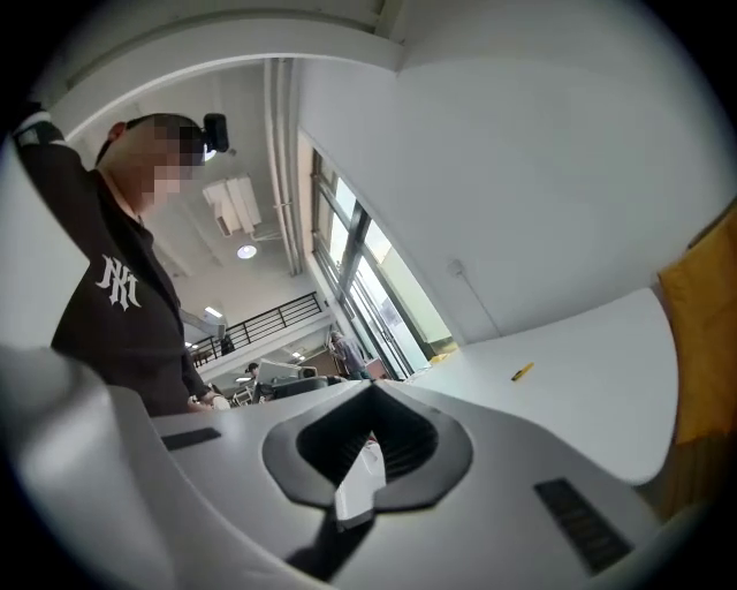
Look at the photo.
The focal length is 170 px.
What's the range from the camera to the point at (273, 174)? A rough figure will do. 283 cm
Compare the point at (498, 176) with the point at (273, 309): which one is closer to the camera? the point at (498, 176)
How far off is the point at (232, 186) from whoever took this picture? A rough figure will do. 278 cm
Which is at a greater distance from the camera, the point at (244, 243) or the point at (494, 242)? the point at (244, 243)
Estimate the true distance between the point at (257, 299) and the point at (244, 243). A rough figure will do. 188 cm
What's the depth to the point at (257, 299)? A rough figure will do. 529 cm
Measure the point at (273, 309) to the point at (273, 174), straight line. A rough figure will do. 410 cm
